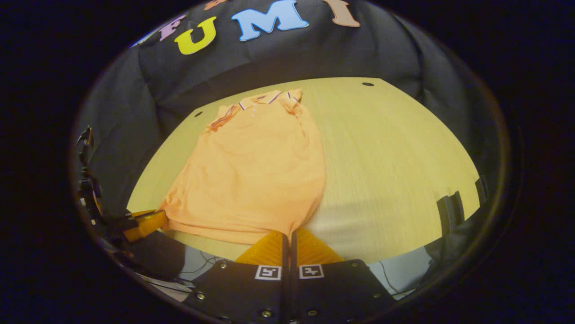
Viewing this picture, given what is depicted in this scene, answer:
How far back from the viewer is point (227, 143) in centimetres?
33.0

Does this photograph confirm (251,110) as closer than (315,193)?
No

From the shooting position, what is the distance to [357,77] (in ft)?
1.709

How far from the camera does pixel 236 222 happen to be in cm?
18.6

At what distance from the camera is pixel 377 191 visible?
179mm

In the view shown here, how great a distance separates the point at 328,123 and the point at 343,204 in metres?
0.211

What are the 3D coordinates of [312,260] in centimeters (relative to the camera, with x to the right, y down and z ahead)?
(1.7, 7.7, 8.1)

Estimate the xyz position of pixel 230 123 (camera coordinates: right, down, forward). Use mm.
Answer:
(-179, -151, 407)

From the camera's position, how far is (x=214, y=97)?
66.9cm

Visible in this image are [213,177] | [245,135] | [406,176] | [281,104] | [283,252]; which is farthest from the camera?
[281,104]

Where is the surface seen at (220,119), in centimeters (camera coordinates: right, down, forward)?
(-21.3, -16.5, 40.1)

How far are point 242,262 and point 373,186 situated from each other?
198mm

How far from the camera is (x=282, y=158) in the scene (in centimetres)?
26.1

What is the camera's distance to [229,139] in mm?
342

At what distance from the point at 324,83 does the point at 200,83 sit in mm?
689

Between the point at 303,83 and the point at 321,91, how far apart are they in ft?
0.521

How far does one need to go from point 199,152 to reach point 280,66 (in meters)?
0.585

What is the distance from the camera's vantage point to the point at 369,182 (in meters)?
0.193

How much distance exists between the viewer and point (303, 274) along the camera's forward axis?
6.1cm

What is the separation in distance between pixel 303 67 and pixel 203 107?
1.981 ft

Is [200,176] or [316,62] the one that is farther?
[316,62]

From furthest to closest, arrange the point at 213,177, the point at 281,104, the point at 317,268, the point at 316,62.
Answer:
the point at 316,62
the point at 281,104
the point at 213,177
the point at 317,268

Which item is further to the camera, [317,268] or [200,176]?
[200,176]
